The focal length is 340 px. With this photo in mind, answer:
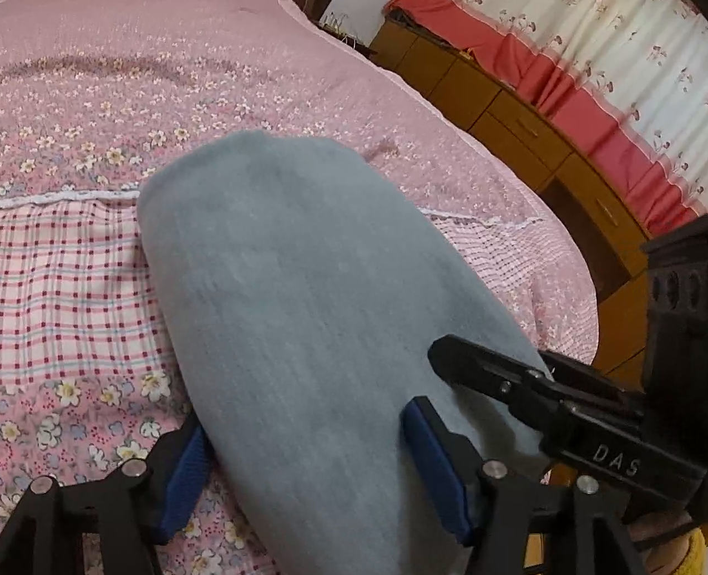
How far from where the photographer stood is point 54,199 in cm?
10.0

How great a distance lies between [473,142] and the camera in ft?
2.392

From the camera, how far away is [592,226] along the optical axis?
142.5cm

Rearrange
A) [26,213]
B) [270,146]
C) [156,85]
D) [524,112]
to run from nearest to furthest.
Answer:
1. [26,213]
2. [270,146]
3. [156,85]
4. [524,112]

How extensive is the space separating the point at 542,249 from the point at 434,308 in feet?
1.275

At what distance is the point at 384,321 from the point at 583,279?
23.80 inches

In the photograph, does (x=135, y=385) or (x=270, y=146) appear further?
(x=270, y=146)

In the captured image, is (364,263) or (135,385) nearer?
(135,385)

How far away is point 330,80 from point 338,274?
1.280 feet

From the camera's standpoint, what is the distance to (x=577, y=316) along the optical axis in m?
0.412

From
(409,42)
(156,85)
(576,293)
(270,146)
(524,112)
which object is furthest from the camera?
(409,42)

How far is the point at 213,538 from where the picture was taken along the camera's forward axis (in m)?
0.079

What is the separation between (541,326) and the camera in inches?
11.69

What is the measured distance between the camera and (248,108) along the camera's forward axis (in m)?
0.235

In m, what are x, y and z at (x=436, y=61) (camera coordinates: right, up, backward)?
(0.556, 1.396, -1.728)

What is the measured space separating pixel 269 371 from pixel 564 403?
0.320 feet

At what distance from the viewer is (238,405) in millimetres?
89

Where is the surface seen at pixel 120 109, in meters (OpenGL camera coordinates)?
(-0.144, 0.120, -0.158)

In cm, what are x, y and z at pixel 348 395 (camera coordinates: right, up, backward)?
(-0.1, -3.5, -10.6)

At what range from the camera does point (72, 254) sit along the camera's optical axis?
0.320ft

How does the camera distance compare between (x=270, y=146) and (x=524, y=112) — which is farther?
(x=524, y=112)

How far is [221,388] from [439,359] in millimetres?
82

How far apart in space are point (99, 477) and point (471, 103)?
205.2cm
